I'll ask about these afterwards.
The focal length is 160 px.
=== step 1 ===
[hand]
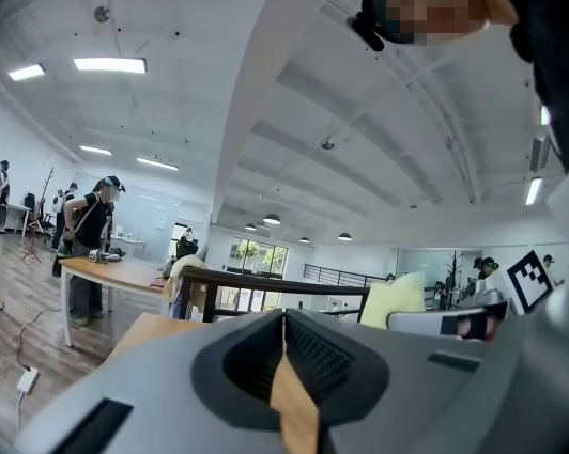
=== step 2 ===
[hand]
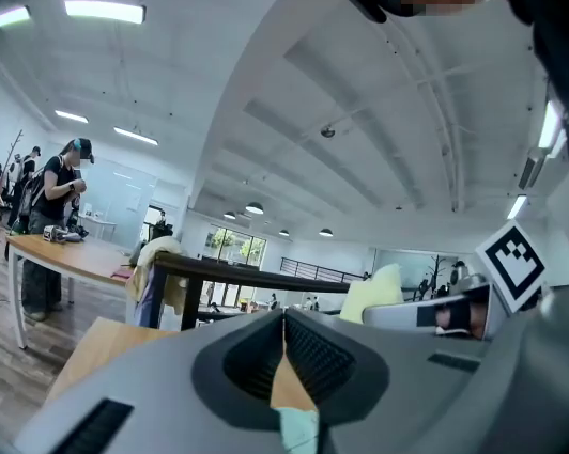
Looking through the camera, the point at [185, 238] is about 499 centimeters away.
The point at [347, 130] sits 257 centimeters from the camera.
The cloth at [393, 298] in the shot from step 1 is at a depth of 16 centimeters.
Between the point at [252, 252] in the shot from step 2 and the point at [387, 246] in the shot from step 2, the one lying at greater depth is the point at [252, 252] in the shot from step 2.
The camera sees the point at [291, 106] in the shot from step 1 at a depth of 233 centimeters.
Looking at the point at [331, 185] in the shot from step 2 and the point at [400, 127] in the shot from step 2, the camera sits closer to the point at [400, 127] in the shot from step 2.
